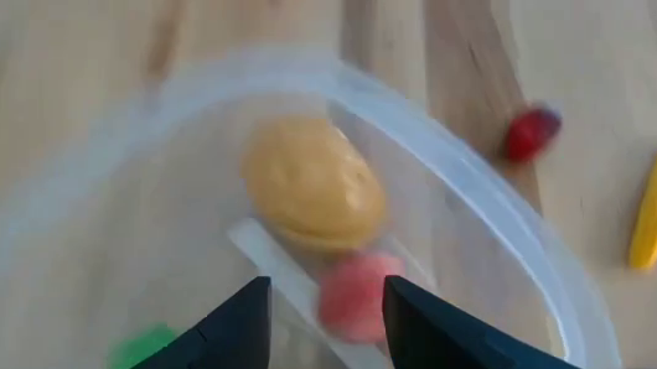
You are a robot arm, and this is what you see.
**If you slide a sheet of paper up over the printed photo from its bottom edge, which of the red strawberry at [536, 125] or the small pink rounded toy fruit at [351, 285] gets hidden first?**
the small pink rounded toy fruit

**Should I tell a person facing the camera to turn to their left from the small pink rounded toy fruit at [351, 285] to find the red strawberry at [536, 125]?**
yes

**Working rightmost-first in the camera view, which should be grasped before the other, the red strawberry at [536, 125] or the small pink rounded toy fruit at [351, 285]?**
the red strawberry

